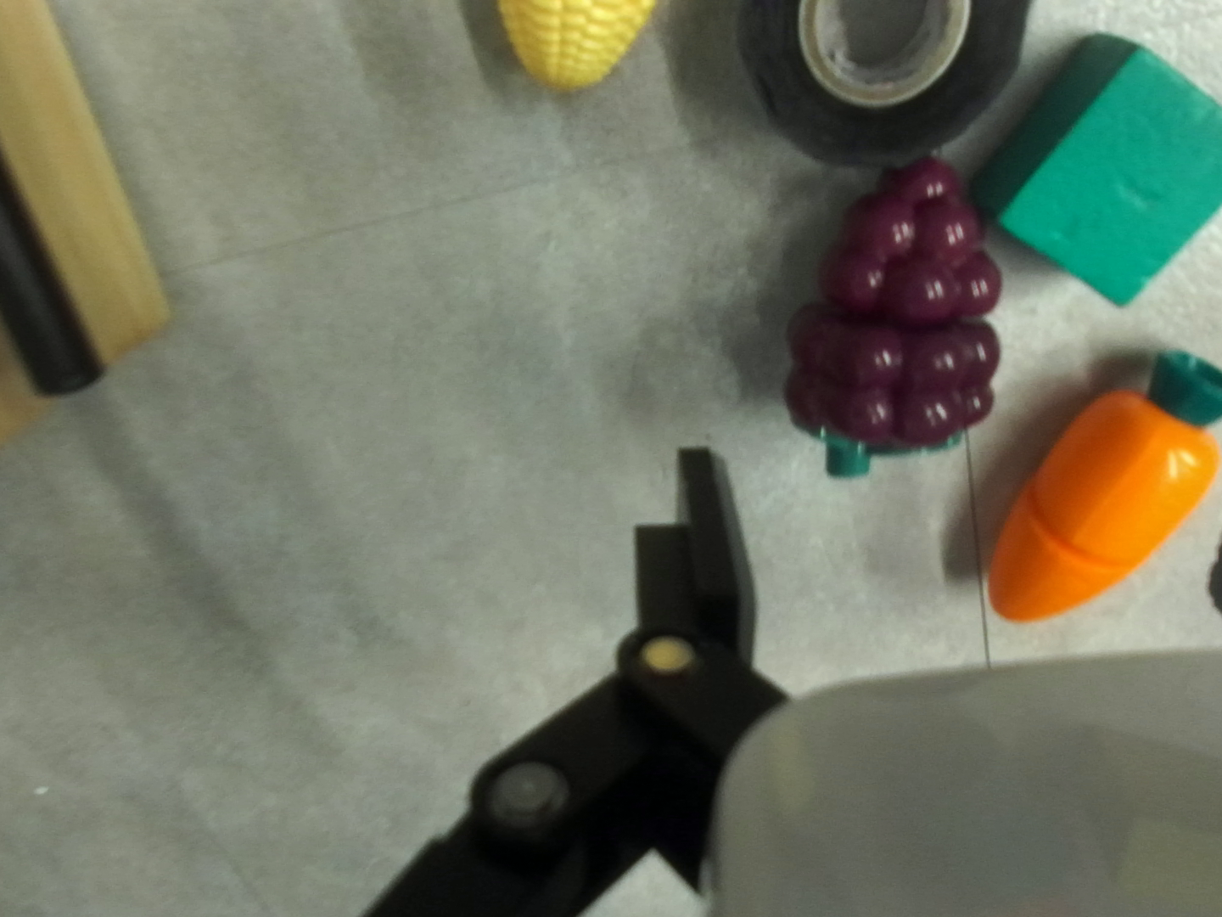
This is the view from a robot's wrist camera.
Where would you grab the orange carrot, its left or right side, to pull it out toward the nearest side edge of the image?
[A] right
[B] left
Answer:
[A]
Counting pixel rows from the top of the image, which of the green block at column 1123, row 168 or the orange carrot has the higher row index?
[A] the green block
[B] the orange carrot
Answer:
[B]
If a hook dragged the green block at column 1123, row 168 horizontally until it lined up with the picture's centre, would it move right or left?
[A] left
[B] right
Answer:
[A]
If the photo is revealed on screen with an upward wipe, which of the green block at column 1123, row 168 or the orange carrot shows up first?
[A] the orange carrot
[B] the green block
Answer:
[A]
